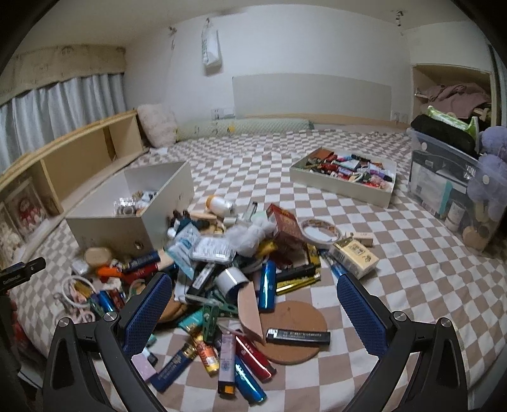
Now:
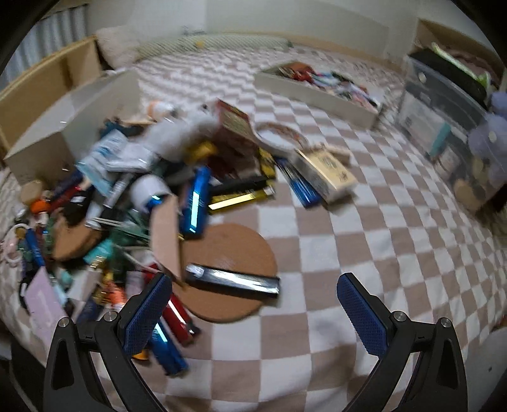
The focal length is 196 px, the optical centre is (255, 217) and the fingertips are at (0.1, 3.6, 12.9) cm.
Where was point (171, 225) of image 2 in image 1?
[254, 303]
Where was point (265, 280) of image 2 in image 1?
[320, 334]
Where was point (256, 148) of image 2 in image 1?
[303, 243]
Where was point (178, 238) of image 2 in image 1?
[258, 312]
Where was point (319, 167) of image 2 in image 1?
[350, 254]
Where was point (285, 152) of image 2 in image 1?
[325, 245]
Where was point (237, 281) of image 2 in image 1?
[300, 336]
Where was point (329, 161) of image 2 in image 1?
[357, 248]
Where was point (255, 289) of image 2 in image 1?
[314, 341]
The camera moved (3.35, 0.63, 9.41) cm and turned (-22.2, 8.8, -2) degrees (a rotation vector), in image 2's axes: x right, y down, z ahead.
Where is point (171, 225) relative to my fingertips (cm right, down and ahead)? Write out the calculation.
Same point in image 1: (254, 303)
Lens distortion: too large to triangulate
Estimated depth ≈ 17.2 cm
Right of the camera ≈ -7.9 cm
Down from the camera ≈ 0.7 cm
From the fingertips = (right, down, depth) - fingertips = (-7.9, 0.7, 17.2) - (0.1, 3.6, 12.9) = (-8.0, -2.9, 4.3) cm
Between the fingers? no
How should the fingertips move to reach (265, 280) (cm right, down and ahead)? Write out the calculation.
Same point in image 1: (320, 334)
Lens distortion: too large to triangulate
Estimated depth ≈ 15.2 cm
Right of the camera = (x - centre x) * depth / focal length = (265 - 255) * 15.2 / 196 = 0.8 cm
Down from the camera = (y - centre y) * depth / focal length = (280 - 217) * 15.2 / 196 = 4.9 cm
From the fingertips = (right, down, depth) - fingertips = (0.8, 4.9, 15.2) - (0.1, 3.6, 12.9) = (0.7, 1.3, 2.3) cm
Between the fingers? no
